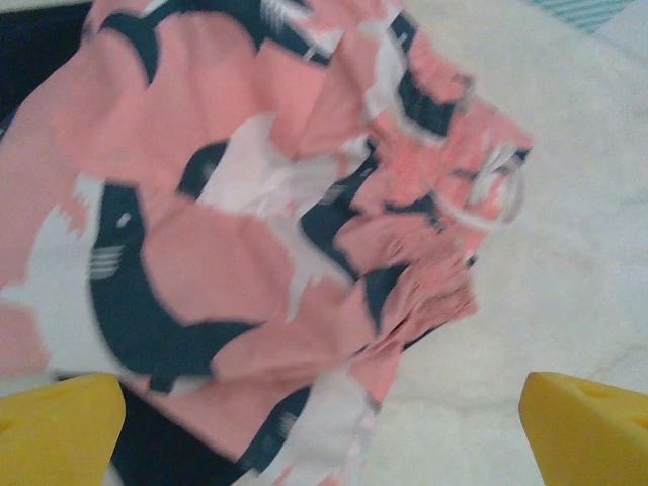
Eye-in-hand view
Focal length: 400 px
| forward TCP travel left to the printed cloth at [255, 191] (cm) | 14 |
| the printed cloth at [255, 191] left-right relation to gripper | left |
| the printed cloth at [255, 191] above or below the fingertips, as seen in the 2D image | above |
